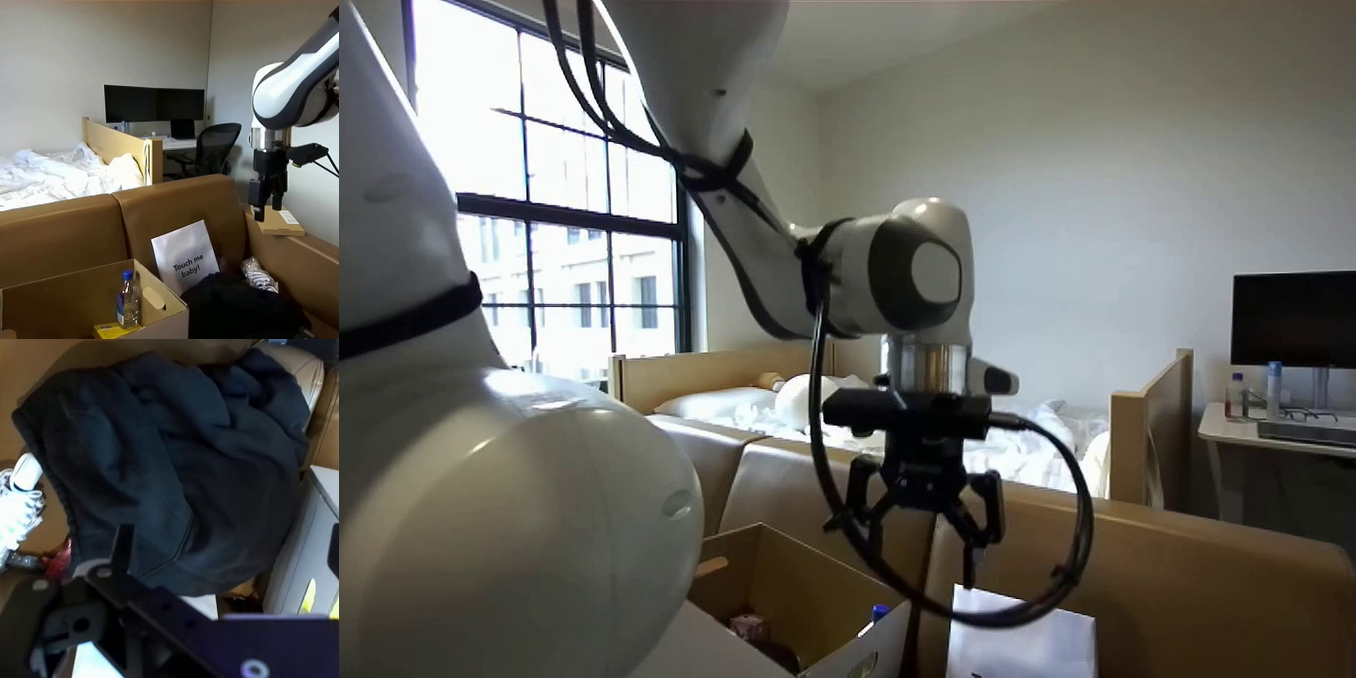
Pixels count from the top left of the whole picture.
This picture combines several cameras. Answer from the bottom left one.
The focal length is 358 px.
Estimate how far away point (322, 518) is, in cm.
50.2
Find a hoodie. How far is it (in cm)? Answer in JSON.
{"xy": [166, 473], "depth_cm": 48.1}
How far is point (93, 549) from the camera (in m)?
0.551
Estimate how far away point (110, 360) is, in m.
0.586
